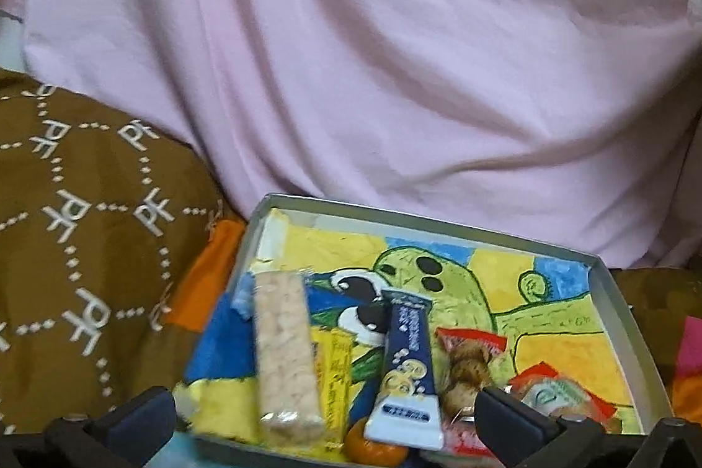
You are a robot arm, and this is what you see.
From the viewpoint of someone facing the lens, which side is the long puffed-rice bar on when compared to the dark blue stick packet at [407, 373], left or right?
Right
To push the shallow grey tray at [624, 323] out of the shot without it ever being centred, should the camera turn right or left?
Left
